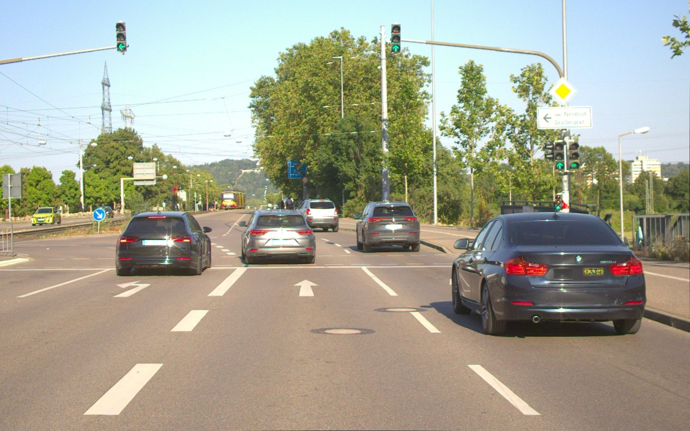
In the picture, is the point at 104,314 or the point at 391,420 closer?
the point at 391,420

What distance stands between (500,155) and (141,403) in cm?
5416

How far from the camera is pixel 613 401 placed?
31.8ft

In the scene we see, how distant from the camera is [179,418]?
8903 mm

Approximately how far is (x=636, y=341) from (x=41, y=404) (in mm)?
7142

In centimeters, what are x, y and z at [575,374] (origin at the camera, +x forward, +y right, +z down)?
(1142, 216, 150)

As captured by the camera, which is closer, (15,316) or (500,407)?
(500,407)

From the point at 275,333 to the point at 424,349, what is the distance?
2356 millimetres

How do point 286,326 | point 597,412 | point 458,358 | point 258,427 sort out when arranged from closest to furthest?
point 258,427, point 597,412, point 458,358, point 286,326

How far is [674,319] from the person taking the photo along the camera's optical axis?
617 inches

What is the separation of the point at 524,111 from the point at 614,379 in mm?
41715

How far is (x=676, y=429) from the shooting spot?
8470mm

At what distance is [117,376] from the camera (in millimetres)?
11059

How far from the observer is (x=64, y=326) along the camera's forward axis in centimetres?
1562

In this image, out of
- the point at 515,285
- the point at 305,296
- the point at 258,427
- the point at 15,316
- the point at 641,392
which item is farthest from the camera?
the point at 305,296

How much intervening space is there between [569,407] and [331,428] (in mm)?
2065

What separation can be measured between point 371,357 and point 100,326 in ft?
15.9

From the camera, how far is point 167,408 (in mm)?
9431

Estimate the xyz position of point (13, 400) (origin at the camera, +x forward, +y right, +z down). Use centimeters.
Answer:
(975, -261, 149)

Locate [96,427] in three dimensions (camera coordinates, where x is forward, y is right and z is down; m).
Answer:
(8.46, -1.69, 1.48)

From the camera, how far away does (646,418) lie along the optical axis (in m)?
8.91

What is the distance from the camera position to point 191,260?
86.4ft

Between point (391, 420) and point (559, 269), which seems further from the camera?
point (559, 269)
